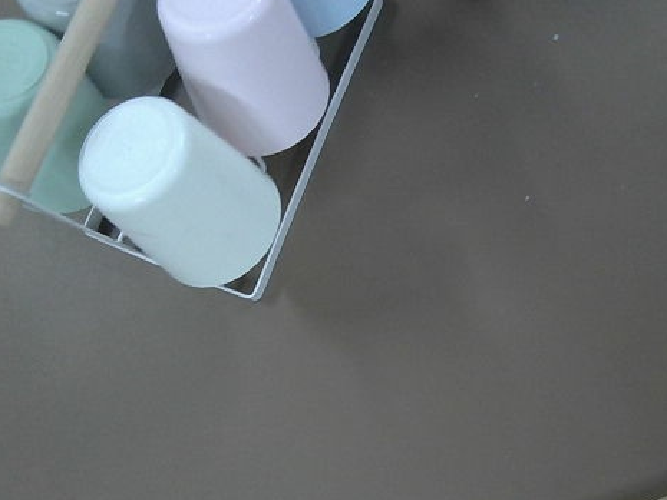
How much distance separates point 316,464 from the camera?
417 mm

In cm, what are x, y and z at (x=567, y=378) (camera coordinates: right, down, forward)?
(14.4, 7.9, 40.0)

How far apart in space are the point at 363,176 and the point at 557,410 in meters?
0.195

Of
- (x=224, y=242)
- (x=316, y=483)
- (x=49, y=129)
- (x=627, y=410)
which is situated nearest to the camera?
(x=49, y=129)

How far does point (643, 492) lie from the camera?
1.240ft

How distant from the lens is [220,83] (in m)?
0.328

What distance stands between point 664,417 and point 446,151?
0.706 ft

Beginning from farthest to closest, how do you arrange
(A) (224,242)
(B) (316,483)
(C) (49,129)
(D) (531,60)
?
(D) (531,60) > (B) (316,483) > (A) (224,242) > (C) (49,129)

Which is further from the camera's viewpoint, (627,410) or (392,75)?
(392,75)

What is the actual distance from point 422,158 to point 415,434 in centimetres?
18.1

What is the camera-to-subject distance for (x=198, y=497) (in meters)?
0.427

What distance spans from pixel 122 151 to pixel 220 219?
0.176 ft

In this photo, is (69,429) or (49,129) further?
(69,429)

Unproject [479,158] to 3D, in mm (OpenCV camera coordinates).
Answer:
(97, -61, 438)

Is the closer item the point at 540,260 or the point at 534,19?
the point at 540,260

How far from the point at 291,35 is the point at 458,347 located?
21.1 centimetres

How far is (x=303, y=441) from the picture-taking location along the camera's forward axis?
0.422m

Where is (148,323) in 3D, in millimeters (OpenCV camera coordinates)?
(-124, 50, 457)

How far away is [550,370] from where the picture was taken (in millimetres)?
403

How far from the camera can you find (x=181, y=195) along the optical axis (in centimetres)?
30.3

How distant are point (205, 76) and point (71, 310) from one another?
224 millimetres

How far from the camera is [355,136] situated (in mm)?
457

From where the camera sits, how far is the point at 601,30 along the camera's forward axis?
17.33 inches
